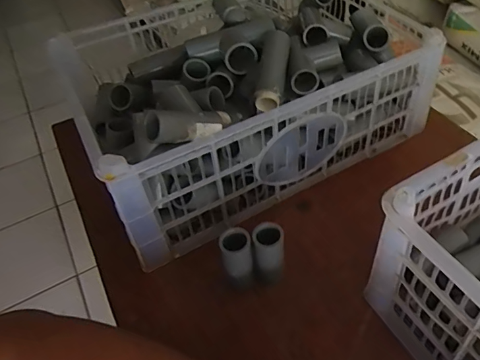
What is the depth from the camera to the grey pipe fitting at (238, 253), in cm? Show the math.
Edge pixels: (235, 227), (241, 287)
Physical size parallel to the image plane ≈ 5.7 cm
Size in pixels = √((241 − 235)² + (287 − 227)²) = 60 px
Focal length ≈ 420 px
Distance = focal length × physical size ÷ size in pixels = 420 × 5.7 ÷ 60 = 39.9 cm
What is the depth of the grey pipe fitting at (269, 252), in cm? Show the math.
Edge pixels: (268, 221), (267, 281)
Physical size parallel to the image plane ≈ 5.8 cm
Size in pixels = √((268 − 267)² + (281 − 221)²) = 60 px
Distance = focal length × physical size ÷ size in pixels = 420 × 5.8 ÷ 60 = 40.6 cm
